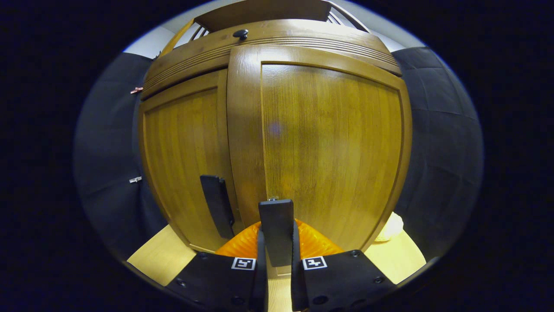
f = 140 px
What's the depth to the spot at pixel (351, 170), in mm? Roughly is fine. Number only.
174
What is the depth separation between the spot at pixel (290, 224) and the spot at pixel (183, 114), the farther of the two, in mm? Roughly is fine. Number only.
61
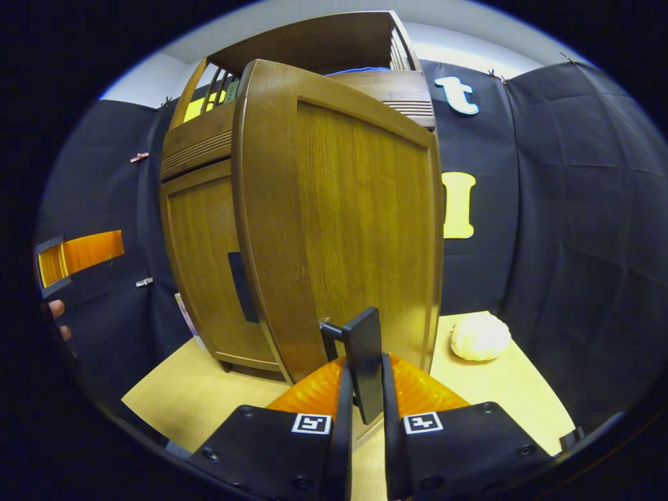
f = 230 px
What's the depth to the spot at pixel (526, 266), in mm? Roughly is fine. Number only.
772
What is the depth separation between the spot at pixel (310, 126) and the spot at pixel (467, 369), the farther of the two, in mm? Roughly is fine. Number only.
313
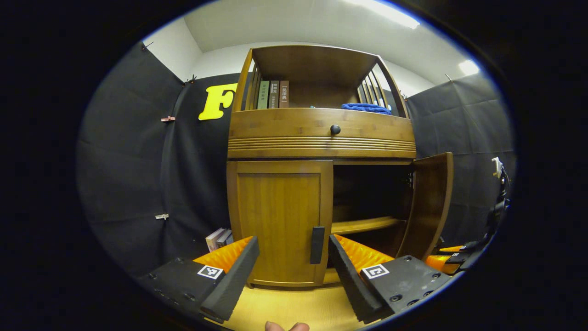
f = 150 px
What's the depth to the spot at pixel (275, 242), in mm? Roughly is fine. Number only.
364
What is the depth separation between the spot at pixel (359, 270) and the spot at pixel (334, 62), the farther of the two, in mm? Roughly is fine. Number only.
445
